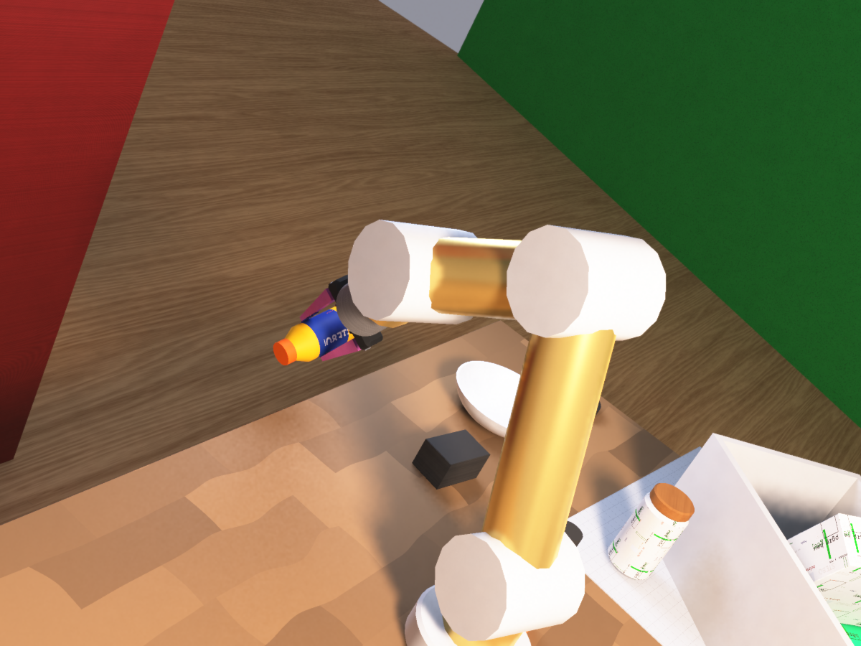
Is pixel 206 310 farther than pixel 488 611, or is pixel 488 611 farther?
pixel 206 310

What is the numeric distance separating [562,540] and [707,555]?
360mm

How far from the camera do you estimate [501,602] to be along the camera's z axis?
1012 mm

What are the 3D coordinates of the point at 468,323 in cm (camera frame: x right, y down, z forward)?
(12.6, 0.1, 358.3)

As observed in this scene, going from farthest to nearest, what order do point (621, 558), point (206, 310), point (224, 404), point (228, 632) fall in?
point (206, 310) → point (224, 404) → point (621, 558) → point (228, 632)

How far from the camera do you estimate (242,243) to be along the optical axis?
3.34 metres

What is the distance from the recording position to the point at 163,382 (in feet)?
8.50

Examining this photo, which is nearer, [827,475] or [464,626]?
[464,626]

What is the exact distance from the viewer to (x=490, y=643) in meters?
1.07

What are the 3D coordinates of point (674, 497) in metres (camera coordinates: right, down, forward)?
(0.300, 0.215, 1.342)

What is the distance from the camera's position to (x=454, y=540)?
106.2 cm

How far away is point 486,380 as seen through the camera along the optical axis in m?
1.60

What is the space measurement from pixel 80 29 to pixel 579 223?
3.52 m

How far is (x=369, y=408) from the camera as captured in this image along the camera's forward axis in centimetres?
143.0

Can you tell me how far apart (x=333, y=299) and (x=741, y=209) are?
394.0cm

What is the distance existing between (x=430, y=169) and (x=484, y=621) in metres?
3.73

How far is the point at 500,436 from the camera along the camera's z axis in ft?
4.92

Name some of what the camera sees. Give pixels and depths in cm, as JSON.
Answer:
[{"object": "jar", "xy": [651, 531], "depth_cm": 133.3}, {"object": "block", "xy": [450, 459], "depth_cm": 133.8}]
